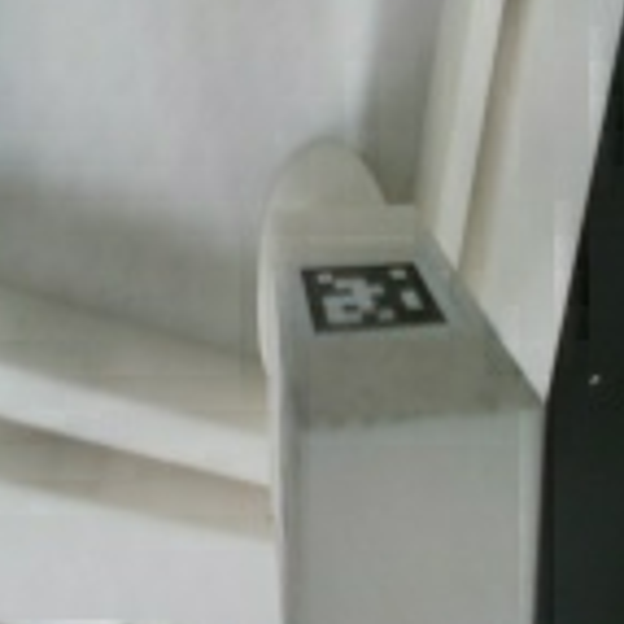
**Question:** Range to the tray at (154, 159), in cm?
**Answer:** 17.2 centimetres

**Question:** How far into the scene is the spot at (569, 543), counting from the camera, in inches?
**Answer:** 8.0 inches

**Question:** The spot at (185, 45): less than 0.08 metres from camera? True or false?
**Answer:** false

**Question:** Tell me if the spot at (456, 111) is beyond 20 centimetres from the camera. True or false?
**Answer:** false

